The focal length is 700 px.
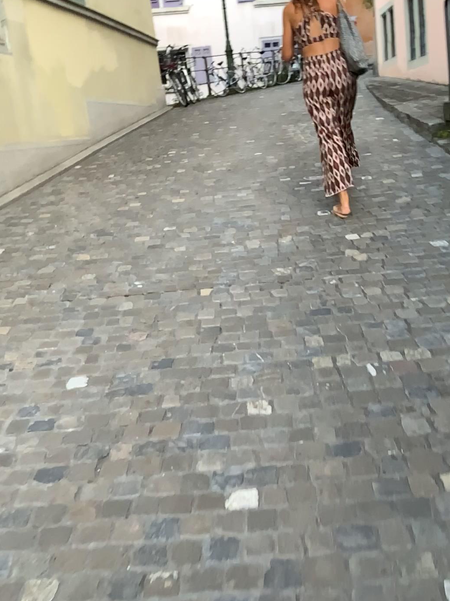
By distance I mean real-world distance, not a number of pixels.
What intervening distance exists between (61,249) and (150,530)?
295cm

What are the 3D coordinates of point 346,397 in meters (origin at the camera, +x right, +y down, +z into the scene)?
(0.44, 0.35, 2.53)

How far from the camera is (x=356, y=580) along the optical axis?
172 centimetres

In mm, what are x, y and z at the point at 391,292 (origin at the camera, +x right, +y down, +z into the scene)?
(801, -40, 3360)

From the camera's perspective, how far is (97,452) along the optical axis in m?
2.35

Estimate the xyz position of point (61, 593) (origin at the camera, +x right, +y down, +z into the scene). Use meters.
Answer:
(-0.41, 0.74, 1.77)

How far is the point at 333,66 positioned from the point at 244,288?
1.82 meters

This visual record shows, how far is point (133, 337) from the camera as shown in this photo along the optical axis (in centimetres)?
318

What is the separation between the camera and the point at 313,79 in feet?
15.0

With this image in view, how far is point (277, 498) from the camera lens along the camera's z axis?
204cm

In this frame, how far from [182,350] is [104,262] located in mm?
1423

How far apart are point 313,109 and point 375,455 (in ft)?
9.85

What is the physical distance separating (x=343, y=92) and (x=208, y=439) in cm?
302

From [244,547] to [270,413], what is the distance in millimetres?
676

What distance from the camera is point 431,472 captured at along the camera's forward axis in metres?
2.08

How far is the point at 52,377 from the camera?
288 centimetres

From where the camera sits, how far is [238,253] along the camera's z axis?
164 inches

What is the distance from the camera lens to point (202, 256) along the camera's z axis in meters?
4.18
